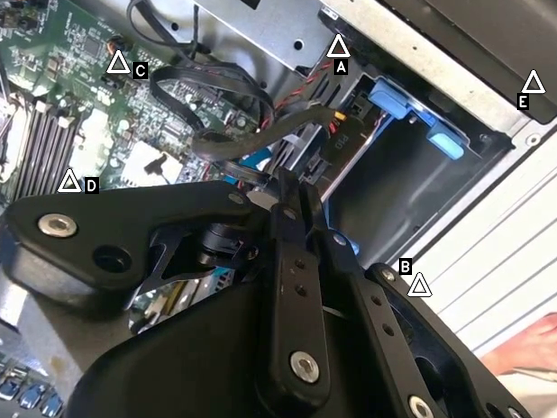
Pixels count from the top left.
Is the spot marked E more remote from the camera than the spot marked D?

no

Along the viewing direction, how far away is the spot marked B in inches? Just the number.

15.0

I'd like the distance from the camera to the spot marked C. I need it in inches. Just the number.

11.3

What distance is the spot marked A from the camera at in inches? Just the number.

7.7

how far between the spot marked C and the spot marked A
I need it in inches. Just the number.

7.4

